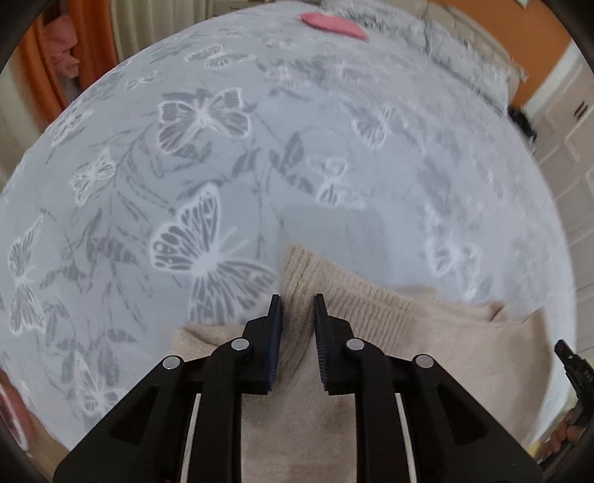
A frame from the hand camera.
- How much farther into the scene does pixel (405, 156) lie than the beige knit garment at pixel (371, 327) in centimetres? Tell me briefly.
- About 12.0 cm further away.
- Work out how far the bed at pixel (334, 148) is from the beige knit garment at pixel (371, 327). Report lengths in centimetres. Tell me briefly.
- About 19.1 cm, straight-line.
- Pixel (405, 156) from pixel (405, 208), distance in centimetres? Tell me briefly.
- Estimated: 9.4 cm.
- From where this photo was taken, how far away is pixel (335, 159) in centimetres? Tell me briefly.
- I'd say 23.5 cm.
